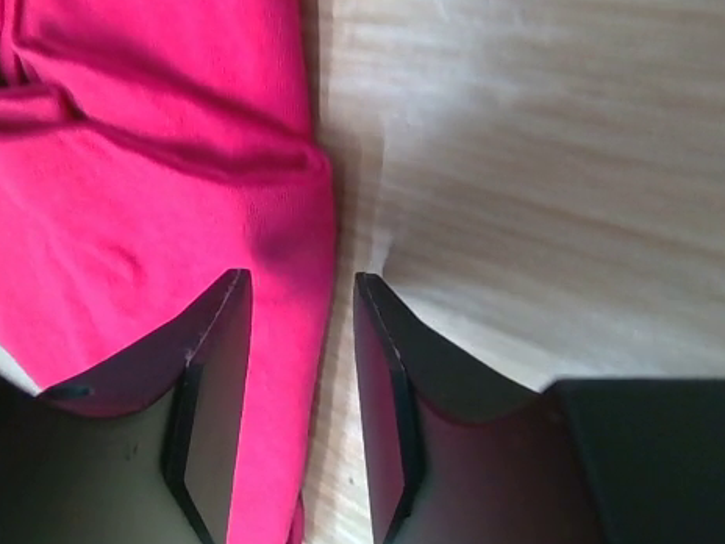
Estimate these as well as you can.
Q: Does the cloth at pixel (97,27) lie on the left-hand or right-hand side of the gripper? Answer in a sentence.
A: The cloth at pixel (97,27) is positioned to the gripper's left.
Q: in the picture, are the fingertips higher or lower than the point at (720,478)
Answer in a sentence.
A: The fingertips are higher in the picture.
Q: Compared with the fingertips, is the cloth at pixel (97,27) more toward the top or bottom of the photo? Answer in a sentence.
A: The cloth at pixel (97,27) is nearer the top of the photo than the fingertips.
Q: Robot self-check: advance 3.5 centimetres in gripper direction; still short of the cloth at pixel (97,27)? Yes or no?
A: yes
